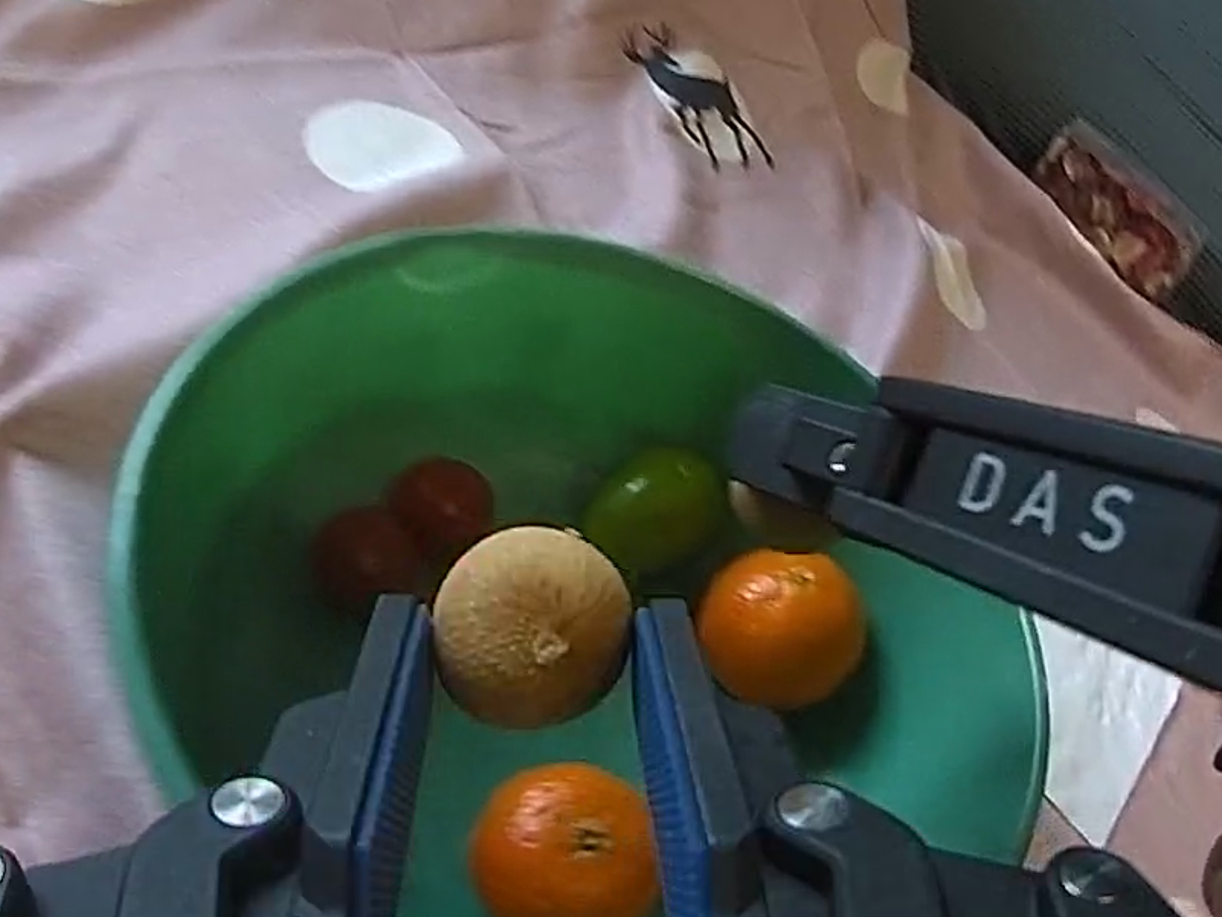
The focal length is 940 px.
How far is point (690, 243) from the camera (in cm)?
39.6
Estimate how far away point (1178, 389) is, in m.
0.497
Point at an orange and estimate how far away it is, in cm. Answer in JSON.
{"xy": [560, 838], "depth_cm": 17.5}
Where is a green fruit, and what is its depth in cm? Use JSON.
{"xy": [655, 514], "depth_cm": 25.8}
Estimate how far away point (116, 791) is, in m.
0.160
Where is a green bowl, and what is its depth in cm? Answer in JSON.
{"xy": [527, 356], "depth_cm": 26.5}
